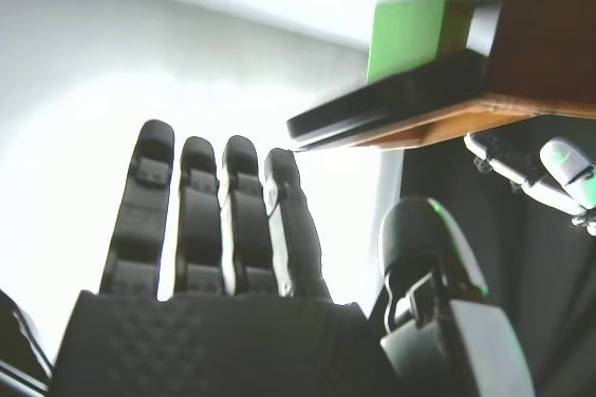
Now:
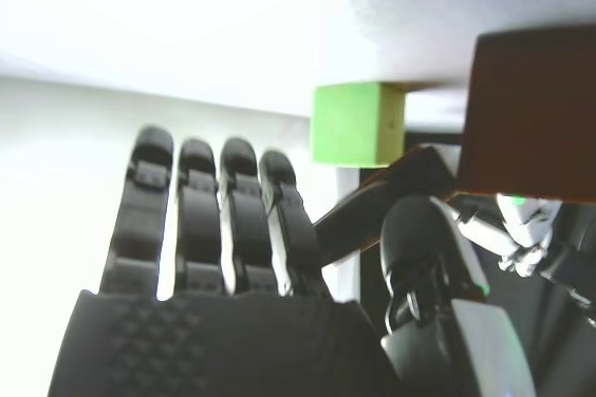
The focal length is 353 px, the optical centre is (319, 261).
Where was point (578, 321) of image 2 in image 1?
out of view
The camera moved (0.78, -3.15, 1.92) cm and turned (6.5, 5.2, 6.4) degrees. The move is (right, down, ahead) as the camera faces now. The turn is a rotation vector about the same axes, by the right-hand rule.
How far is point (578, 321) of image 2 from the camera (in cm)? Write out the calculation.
Match in image 1: out of view, so can't triangulate
Estimated depth ≈ 69.3 cm
